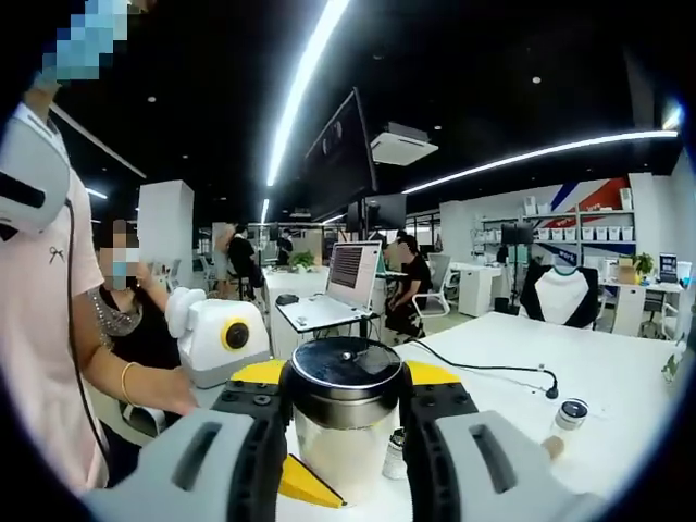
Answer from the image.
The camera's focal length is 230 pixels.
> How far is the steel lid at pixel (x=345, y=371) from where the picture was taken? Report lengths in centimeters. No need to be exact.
That's 9 cm.
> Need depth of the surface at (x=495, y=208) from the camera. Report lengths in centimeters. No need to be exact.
Roughly 474 cm from the viewpoint.
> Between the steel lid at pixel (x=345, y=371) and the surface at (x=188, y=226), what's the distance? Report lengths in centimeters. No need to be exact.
601 cm
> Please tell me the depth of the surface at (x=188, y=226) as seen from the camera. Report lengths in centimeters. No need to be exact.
I'd say 463 cm.
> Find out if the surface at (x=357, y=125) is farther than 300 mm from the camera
yes
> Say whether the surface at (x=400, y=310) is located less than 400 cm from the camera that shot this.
yes
